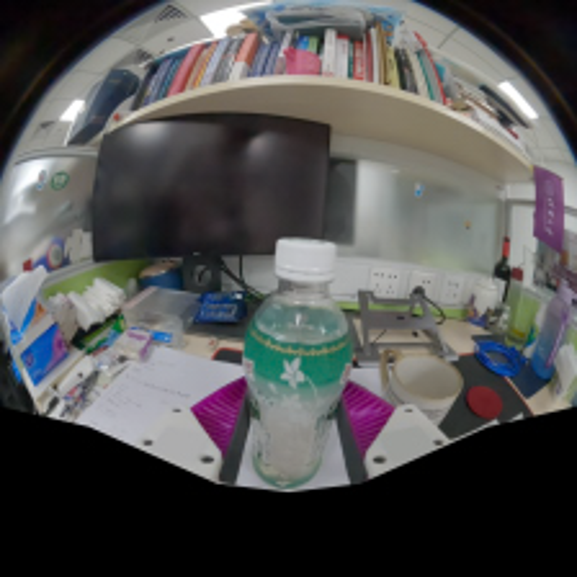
**Question:** How far away from the viewer does the surface at <390, 142> sit (centimeters)?
**Answer:** About 45.0 cm from the camera.

**Question:** I'd like the distance from the camera to the surface at <341, 470>. Use centimeters.
**Answer:** Around 16.7 cm.

**Question:** Tell me the distance from the viewpoint to the surface at <140, 251>. Use centimeters.
**Answer:** Depth: 40.8 cm.

**Question:** Kindly provide the distance between the surface at <307, 459> and the surface at <341, 470>. Use centimeters.
**Answer:** Straight line: 8.7 cm.

**Question:** Which is nearer to us in this shot, the surface at <112, 294> or the surface at <320, 148>?
**Answer:** That would be the surface at <112, 294>.

**Question:** how far between the surface at <235, 292> and the surface at <112, 294>
Use centimeters.
**Answer:** I get 28.5 cm.

**Question:** Depth of the surface at <307, 459> from the viewer (centimeters)?
**Answer:** It's roughly 12.4 cm from the lens.

